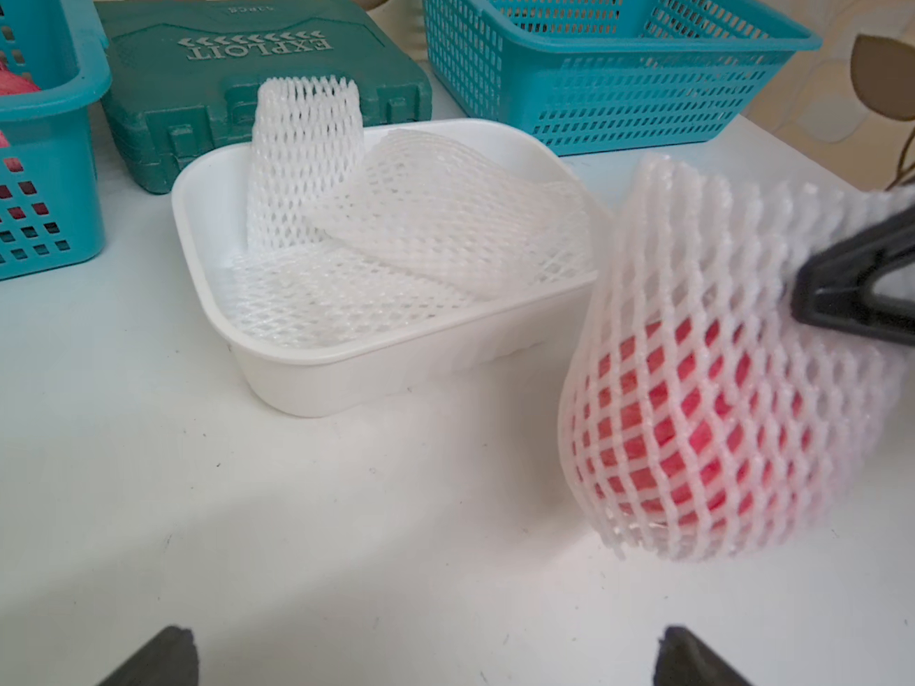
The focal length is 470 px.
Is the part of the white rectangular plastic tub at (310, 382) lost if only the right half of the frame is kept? Yes
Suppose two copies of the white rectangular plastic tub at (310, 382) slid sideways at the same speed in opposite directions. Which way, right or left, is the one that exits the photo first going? Left
